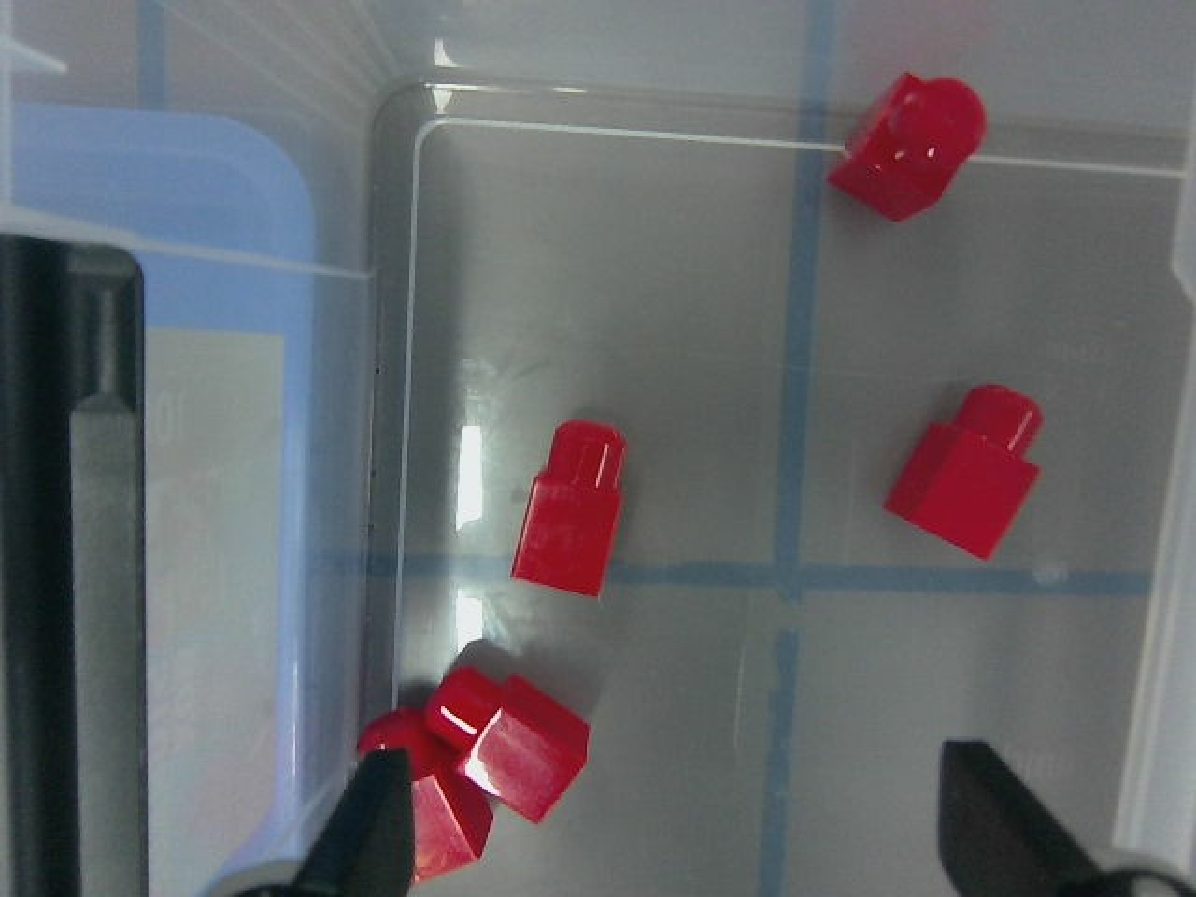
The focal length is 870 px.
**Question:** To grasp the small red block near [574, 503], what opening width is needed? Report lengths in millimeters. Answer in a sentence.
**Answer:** The small red block near [574, 503] is roughly 30 millimeters across.

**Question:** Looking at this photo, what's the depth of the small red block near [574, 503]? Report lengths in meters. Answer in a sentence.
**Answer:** The estimated depth of the small red block near [574, 503] from the camera is 0.294 meters.

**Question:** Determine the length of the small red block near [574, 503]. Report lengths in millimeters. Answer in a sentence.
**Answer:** A ruler laid along the small red block near [574, 503] would read about 57 millimeters.

